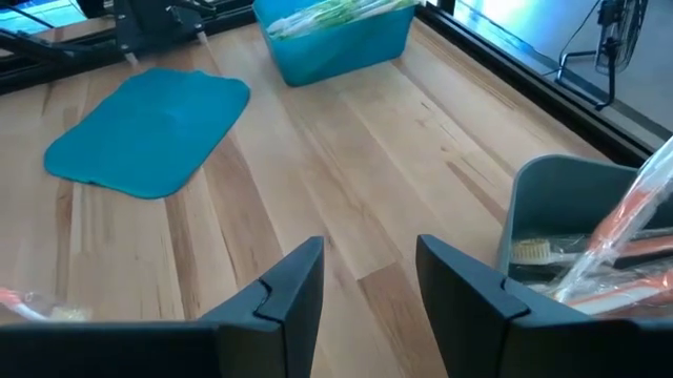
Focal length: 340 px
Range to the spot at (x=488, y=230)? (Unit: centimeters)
28.9

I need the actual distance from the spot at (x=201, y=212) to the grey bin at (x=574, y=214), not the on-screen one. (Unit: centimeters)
31.4

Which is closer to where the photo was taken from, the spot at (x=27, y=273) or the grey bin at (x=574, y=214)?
grey bin at (x=574, y=214)

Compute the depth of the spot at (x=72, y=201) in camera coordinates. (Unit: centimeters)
34.2

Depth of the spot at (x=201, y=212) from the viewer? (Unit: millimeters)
321

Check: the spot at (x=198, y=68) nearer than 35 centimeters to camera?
No

